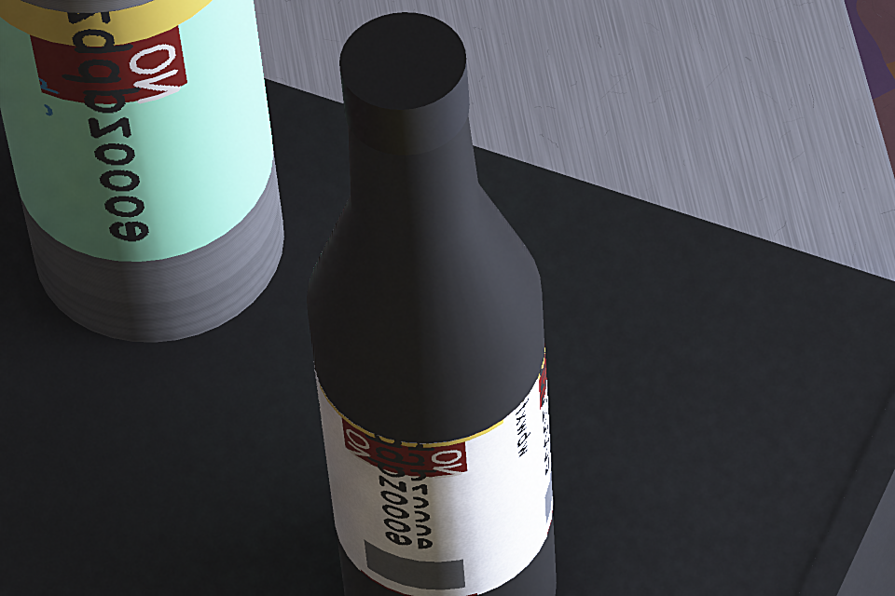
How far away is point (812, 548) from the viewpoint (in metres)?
1.107

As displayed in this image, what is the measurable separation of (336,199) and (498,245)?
0.741 ft

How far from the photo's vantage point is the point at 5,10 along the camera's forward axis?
1054 mm

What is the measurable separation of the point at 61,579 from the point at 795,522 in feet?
0.687

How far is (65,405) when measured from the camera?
114.9 cm

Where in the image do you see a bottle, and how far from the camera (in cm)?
(429, 341), 96.8 cm

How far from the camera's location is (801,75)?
6.250 ft

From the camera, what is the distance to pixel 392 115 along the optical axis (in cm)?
91.3

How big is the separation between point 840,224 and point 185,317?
0.745 m

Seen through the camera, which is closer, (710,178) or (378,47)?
(378,47)

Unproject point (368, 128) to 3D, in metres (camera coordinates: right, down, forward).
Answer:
(-0.019, -0.040, 0.921)

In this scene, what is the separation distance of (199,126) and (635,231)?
15.5cm

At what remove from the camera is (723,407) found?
1137 mm

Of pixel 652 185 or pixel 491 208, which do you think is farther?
pixel 652 185

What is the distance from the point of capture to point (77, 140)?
1087mm

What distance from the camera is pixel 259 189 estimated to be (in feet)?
3.737

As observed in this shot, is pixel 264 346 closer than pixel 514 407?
No

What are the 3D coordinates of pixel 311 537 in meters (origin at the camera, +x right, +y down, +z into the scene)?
(-0.039, 0.069, 1.117)
